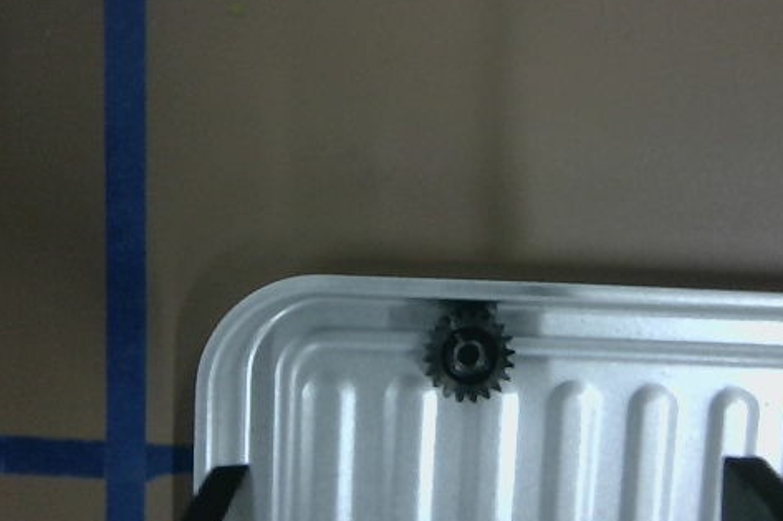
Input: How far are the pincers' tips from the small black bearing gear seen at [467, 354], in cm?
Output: I estimate 3.0cm.
